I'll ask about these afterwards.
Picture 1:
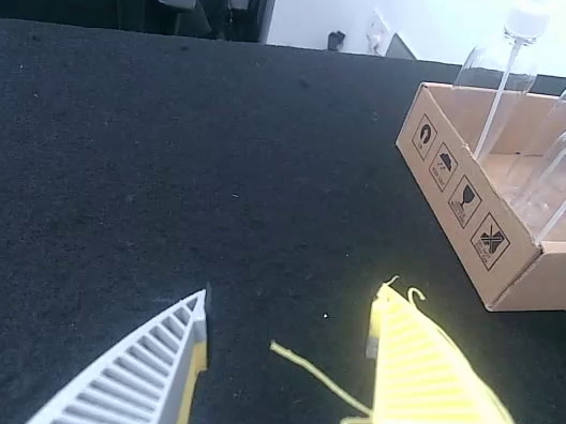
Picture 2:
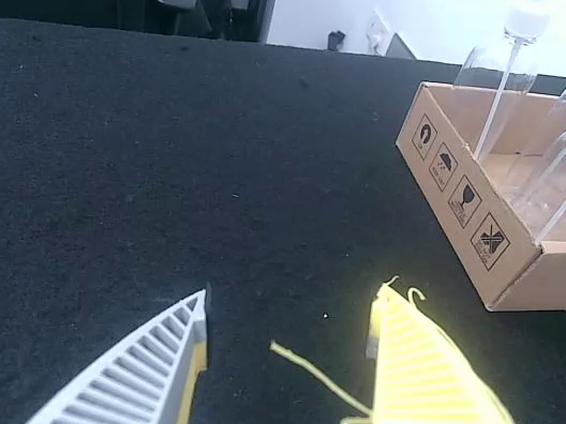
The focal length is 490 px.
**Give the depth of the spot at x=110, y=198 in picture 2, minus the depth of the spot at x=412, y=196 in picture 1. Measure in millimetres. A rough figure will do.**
-53

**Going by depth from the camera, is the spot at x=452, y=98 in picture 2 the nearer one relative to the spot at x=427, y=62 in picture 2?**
Yes

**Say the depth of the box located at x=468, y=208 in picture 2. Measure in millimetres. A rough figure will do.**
280

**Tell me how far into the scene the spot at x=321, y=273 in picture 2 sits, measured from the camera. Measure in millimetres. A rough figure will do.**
262

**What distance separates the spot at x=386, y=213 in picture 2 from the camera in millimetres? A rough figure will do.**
306

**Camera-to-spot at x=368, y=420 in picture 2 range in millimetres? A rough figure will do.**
211

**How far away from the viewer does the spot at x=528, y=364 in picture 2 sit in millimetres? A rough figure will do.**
248

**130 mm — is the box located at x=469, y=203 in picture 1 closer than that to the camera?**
No

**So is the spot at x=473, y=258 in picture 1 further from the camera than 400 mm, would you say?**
No

